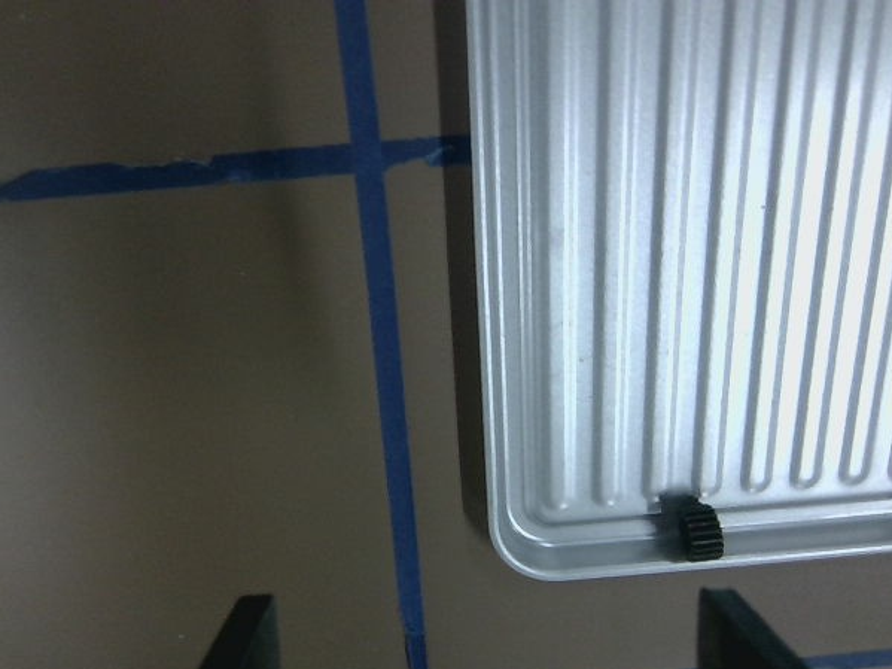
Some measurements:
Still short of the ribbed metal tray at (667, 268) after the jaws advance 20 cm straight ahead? No.
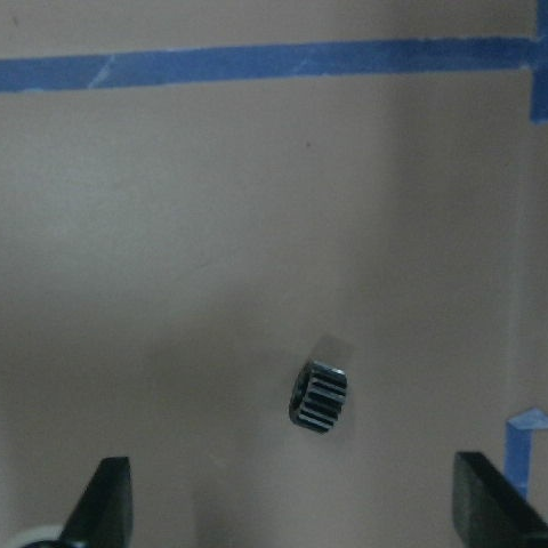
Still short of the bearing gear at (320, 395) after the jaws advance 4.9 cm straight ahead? No.
